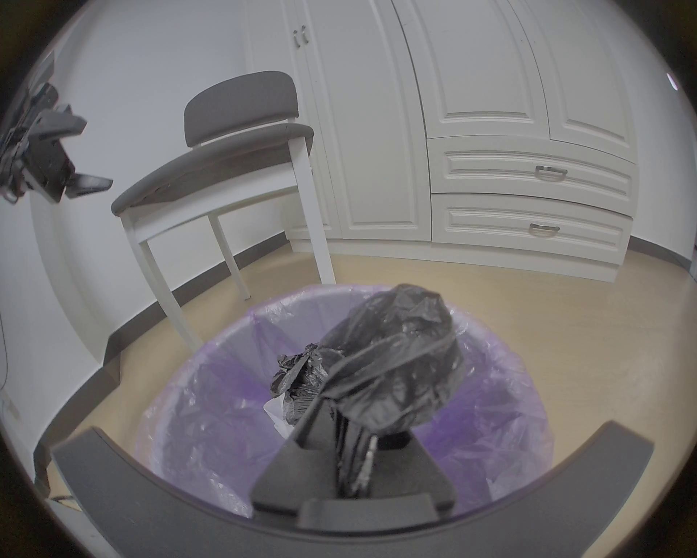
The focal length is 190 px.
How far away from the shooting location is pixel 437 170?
53.1cm

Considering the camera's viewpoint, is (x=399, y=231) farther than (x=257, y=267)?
No

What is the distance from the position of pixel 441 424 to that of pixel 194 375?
0.621 feet

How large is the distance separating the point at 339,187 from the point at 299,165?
0.55 metres

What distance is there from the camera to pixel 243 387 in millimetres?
144

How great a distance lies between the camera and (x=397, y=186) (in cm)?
63.2

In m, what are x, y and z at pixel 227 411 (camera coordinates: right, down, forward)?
(-0.103, 0.111, 0.121)

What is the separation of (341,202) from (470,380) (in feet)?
2.62

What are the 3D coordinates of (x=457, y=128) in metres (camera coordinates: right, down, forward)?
(0.334, -0.462, 0.428)

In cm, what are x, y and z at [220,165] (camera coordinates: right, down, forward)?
(-18.4, -16.3, 21.3)

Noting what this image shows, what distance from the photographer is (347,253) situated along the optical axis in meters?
0.92

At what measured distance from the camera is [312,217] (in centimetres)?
28.5

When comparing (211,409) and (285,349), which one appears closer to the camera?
(211,409)

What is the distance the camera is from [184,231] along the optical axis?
0.74 m

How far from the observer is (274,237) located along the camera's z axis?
1229 mm

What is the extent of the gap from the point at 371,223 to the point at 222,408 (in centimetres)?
75.8

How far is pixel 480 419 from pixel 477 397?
0.52 inches

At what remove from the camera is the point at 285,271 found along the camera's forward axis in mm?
885

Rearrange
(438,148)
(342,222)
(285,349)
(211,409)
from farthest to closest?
(342,222) → (438,148) → (285,349) → (211,409)

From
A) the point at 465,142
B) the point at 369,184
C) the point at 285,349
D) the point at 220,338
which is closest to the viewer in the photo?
the point at 220,338

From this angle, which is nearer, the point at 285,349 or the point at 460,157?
the point at 285,349

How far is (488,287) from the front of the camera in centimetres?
50.9

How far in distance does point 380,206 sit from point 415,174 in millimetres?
181
